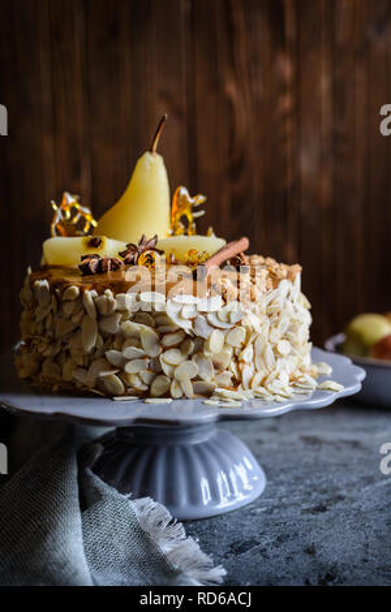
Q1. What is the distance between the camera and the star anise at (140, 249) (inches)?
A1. Approx. 25 inches

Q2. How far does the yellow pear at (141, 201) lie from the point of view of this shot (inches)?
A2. Approx. 27 inches

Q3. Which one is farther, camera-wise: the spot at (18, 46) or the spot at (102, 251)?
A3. The spot at (18, 46)

